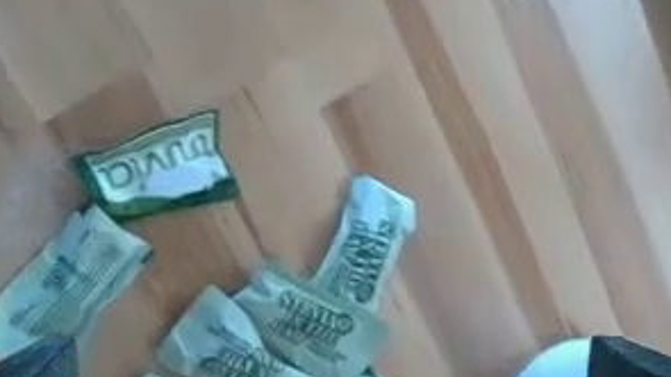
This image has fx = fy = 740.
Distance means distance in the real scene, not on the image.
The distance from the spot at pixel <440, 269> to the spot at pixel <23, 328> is 16.5 cm.
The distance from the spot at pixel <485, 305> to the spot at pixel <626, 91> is 11.7 cm.
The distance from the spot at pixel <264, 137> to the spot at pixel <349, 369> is 9.6 cm.
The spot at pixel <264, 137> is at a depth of 27.3 cm.
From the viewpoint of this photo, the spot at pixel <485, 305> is 32.2 cm away.
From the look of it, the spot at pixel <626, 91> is 34.7 cm from the camera.
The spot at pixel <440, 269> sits 31.0 cm from the camera.
